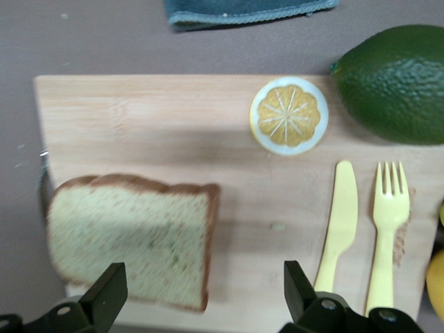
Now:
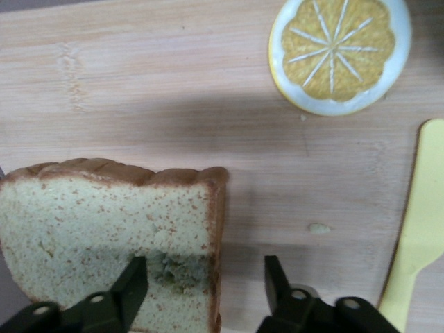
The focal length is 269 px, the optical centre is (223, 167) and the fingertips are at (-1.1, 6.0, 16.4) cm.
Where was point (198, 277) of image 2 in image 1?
[196, 258]
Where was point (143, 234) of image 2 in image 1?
[160, 228]
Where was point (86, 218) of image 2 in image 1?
[120, 215]
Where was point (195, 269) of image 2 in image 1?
[194, 253]
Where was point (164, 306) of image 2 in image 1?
[169, 281]
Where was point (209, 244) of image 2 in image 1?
[205, 235]
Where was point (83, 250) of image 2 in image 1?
[114, 238]
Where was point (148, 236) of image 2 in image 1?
[163, 229]
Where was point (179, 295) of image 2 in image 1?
[181, 272]
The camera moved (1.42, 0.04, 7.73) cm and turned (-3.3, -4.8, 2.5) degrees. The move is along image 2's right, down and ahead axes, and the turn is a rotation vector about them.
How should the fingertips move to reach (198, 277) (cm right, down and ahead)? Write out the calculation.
Same point in image 1: (196, 258)
Lens distortion: small
Corrected for the turn = (196, 258) rotated by (3.3, 4.8, -2.5) degrees = (222, 241)
Parallax in y = 241 - 277 = -36 px
Pixels from centre = 241 - 167 = 74 px
Depth = (focal length * move down - pixels from centre * move ahead) / parallax = (269 * 0.04 - 74 * 7.73) / (-36) = (10.76 - 572.02) / (-36) = -561.26 / (-36) = 15.6 cm
Right of the camera = (x - centre x) * depth / focal length = (198 - 223) * 15.6 / 269 = -1.4 cm
Down from the camera = (y - centre y) * depth / focal length = (277 - 167) * 15.6 / 269 = 6.4 cm
From the fingertips = (right, down, depth) - fingertips = (-1.4, 6.4, 15.6) - (-1.1, 6.0, 16.4) = (-0.3, 0.4, -0.8) cm
Would the fingertips close on that exact spot? yes
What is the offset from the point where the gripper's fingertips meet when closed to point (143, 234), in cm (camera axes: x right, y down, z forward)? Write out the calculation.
Same point in image 1: (160, 228)
Lens distortion: small
Corrected for the turn = (160, 228) rotated by (3.3, 4.8, -2.5) degrees = (186, 213)
Parallax in x = 186 - 143 = 43 px
Pixels from centre = 186 - 223 = -37 px
Depth = (focal length * move right - pixels from centre * move ahead) / parallax = (269 * 1.42 - (-37) * 7.73) / 43 = (381.98 - (-286.01)) / 43 = 667.99 / 43 = 15.5 cm
Right of the camera = (x - centre x) * depth / focal length = (143 - 223) * 15.5 / 269 = -4.6 cm
Down from the camera = (y - centre y) * depth / focal length = (234 - 167) * 15.5 / 269 = 3.9 cm
From the fingertips = (right, down, depth) - fingertips = (-4.6, 3.9, 15.5) - (-1.1, 6.0, 16.4) = (-3.5, -2.1, -0.9) cm
Would the fingertips close on that exact spot? no
